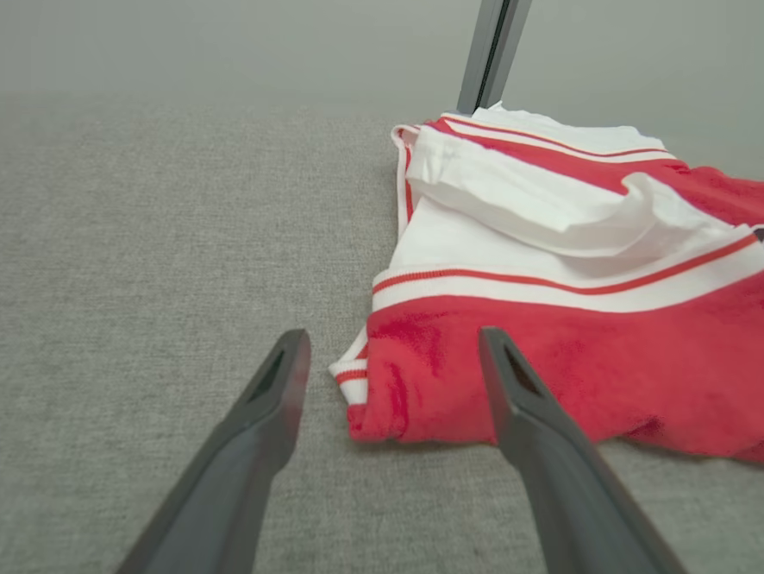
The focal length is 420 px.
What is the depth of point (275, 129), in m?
0.26
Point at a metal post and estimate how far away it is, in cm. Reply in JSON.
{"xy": [496, 52], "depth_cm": 60.1}
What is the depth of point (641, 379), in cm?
13.4
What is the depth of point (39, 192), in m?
0.18
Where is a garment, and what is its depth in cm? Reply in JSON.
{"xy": [722, 306], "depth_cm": 15.8}
